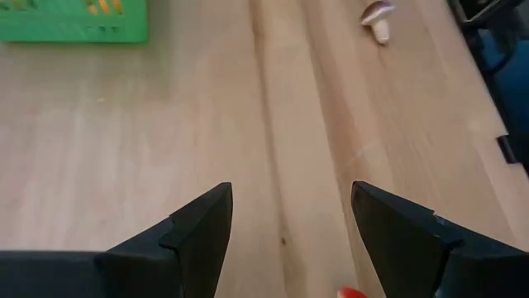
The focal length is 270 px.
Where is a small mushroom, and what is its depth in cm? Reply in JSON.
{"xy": [375, 16], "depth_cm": 23.6}
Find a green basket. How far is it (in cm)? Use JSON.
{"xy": [69, 21], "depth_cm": 15.7}
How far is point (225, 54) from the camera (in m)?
0.205
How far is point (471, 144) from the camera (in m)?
0.232
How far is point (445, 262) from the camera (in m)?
0.057
